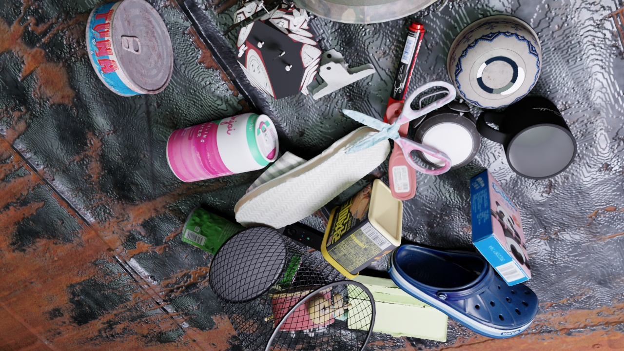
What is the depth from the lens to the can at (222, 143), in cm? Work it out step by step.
Opposite edges: (167, 158), (277, 136)
Real size parallel to the image plane ≈ 17.9 cm
Size in the image = √((277 - 167)² + (158 - 136)²) = 112 px
Focal length ≈ 450 px
Distance from the camera = focal length · real size / size in the image = 450 · 17.9 / 112 = 71.9 cm
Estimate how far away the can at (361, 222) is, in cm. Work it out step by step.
Opposite edges: (324, 257), (402, 202)
Real size parallel to the image plane ≈ 15.0 cm
Size in the image = √((402 - 324)² + (257 - 202)²) = 95 px
Distance from the camera = focal length · real size / size in the image = 450 · 15.0 / 95 = 71.1 cm
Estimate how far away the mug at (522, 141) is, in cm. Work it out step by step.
Opposite edges: (509, 105), (550, 177)
Real size parallel to the image plane ≈ 10.8 cm
Size in the image = √((550 - 509)² + (177 - 105)²) = 83 px
Distance from the camera = focal length · real size / size in the image = 450 · 10.8 / 83 = 58.6 cm
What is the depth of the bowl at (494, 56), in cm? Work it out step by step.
Opposite edges: (446, 62), (542, 62)
Real size parallel to the image plane ≈ 12.0 cm
Size in the image = 542 - 446 = 96 px
Distance from the camera = focal length · real size / size in the image = 450 · 12.0 / 96 = 56.2 cm
